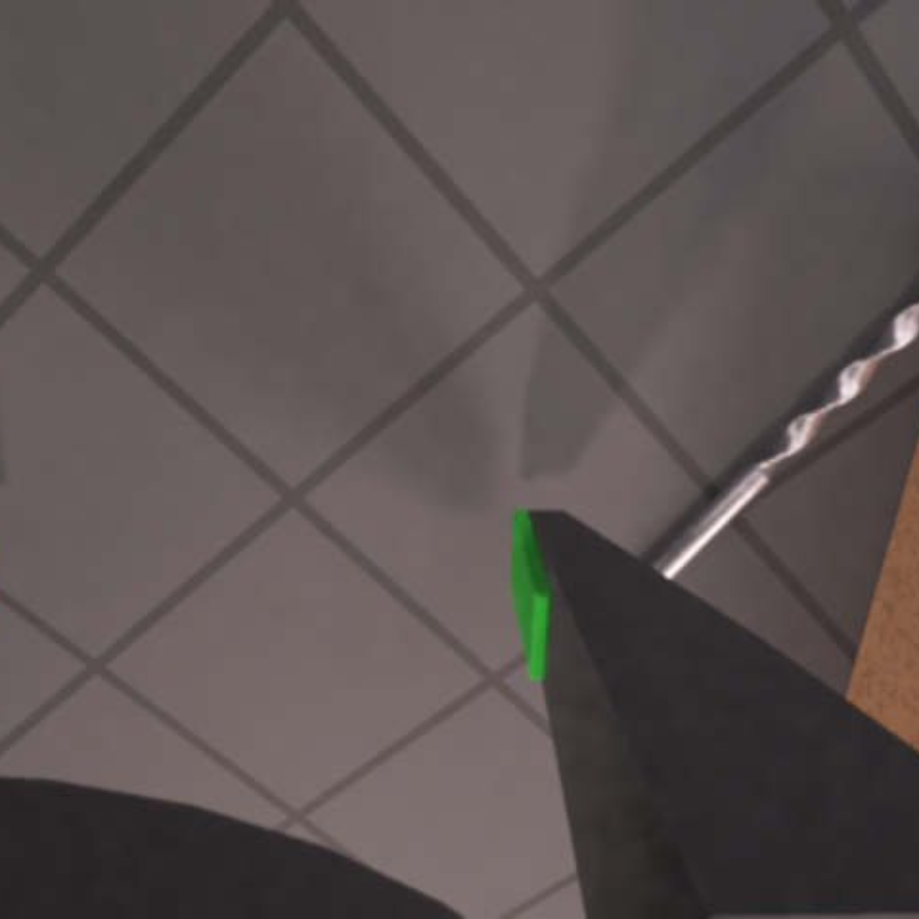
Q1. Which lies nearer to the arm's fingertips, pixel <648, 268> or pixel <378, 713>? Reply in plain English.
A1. pixel <378, 713>

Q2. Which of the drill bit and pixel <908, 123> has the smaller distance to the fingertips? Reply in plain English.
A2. The drill bit is nearer.

